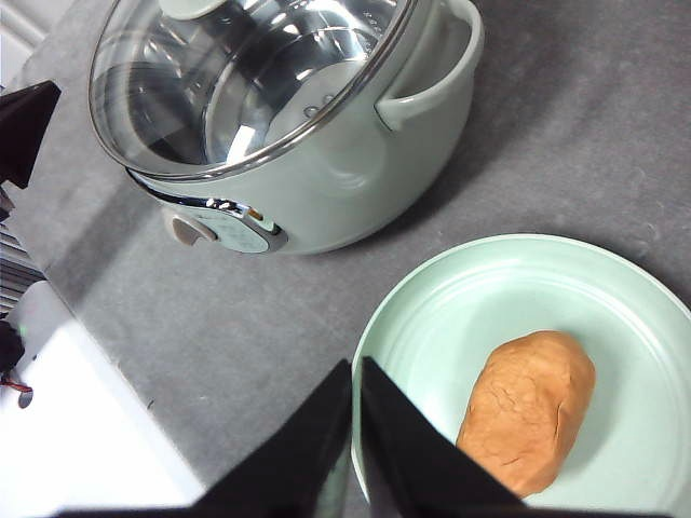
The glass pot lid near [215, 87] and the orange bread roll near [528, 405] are 347 mm apart.
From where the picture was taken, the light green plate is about 319 mm away.
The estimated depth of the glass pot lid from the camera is 418 mm.
